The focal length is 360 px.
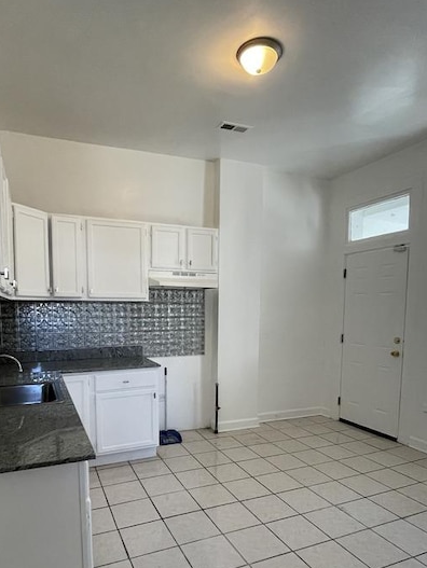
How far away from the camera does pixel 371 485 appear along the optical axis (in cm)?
273

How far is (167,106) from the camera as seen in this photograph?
300 centimetres

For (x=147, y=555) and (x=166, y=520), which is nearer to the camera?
(x=147, y=555)

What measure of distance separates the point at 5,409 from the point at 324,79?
285 cm

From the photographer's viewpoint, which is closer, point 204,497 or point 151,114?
point 204,497

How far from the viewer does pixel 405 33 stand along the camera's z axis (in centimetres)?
239

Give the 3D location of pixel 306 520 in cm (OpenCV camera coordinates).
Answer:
(61, 155, 221)

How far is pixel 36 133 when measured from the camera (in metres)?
3.33

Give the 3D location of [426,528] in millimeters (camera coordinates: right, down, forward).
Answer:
(1340, 1559, 2196)

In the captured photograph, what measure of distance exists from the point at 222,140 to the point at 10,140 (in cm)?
190

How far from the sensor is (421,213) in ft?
12.4

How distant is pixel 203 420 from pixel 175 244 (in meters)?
1.95

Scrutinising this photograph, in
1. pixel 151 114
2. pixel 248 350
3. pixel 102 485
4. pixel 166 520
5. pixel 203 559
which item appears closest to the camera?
pixel 203 559

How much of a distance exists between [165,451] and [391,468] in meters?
2.00

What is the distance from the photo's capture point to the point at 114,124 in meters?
3.25

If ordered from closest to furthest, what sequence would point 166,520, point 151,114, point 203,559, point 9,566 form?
1. point 9,566
2. point 203,559
3. point 166,520
4. point 151,114

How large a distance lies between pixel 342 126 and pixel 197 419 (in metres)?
3.10

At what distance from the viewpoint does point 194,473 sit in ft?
9.08

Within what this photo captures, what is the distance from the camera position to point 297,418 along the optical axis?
174 inches

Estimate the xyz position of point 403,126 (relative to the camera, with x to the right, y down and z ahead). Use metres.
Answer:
(1.59, -1.27, 3.54)

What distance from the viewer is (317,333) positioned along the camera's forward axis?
4709 mm

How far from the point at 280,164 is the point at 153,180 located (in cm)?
142

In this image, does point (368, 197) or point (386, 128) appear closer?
point (386, 128)
